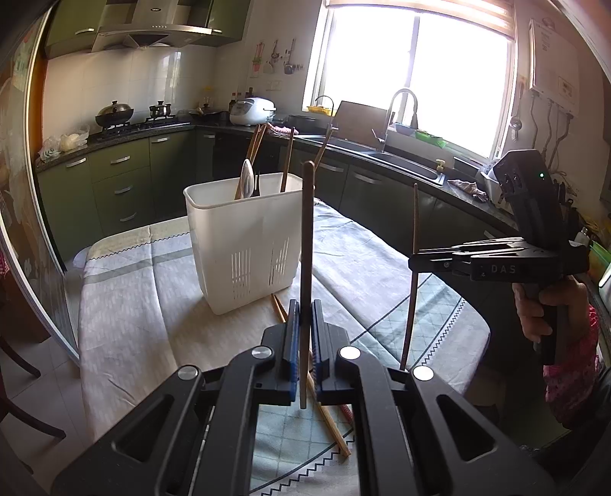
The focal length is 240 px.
the clothed table at pixel <126, 305> camera depth (centimeters) = 26.1
the spot at pixel <126, 245> camera range (centimeters) = 36.5
more remote of the spot at pixel <287, 198> and the spot at pixel <361, 305> = spot at pixel <361, 305>
the white bin at pixel <244, 244> depth (centimeters) = 24.9
the spot at pixel <272, 214>/the spot at pixel <340, 203> closer to camera = spot at pixel <272, 214>
the spot at pixel <214, 230> or the spot at pixel <293, 95> nearer camera = spot at pixel <214, 230>
true distance the clothed table at pixel <126, 305> to the spot at pixel <126, 245> (centimeters) = 16.6
